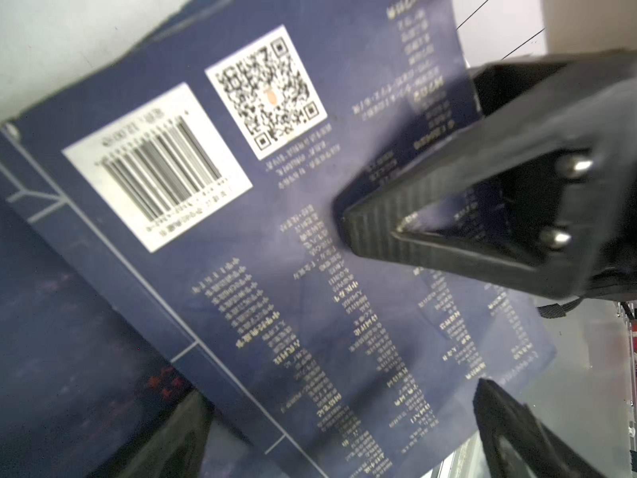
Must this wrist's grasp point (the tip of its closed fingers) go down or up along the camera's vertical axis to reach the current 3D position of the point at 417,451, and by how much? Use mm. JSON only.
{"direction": "down", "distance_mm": 38}

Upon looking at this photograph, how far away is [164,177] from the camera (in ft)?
0.24

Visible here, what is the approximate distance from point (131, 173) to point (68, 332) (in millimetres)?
55

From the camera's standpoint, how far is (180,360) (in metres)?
0.09

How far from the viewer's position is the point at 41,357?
8.7 cm

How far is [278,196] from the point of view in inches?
3.24

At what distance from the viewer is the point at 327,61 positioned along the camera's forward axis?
2.97 inches

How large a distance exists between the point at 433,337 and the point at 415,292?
0.068 ft

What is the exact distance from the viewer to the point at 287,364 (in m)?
0.10

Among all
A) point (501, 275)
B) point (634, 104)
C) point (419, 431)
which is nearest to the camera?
point (634, 104)

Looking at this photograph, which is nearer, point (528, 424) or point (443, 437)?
point (528, 424)

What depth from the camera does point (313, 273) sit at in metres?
0.09

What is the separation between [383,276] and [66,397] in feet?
0.35

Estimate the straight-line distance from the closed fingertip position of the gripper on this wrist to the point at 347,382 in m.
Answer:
0.007

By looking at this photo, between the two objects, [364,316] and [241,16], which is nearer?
[241,16]

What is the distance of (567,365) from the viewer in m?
0.36

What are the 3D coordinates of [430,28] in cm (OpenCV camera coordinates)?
(3.4, -5.9, 7.8)

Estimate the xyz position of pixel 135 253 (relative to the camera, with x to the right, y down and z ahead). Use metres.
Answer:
(-0.050, 0.004, 0.077)

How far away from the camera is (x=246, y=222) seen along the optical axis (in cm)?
8.2

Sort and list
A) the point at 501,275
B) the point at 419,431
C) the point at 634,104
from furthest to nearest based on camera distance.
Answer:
the point at 419,431 > the point at 501,275 > the point at 634,104

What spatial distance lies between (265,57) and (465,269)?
8.6 centimetres

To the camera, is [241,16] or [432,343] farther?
[432,343]

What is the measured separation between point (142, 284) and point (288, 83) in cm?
6.7

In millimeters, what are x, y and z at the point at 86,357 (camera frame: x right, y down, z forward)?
(-73, 35, 91)

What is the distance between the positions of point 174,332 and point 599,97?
0.13m

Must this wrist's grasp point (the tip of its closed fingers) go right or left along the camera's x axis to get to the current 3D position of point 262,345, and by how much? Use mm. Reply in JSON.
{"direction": "left", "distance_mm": 26}

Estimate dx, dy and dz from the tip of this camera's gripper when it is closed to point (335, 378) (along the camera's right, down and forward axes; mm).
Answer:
(-1, -2, 4)
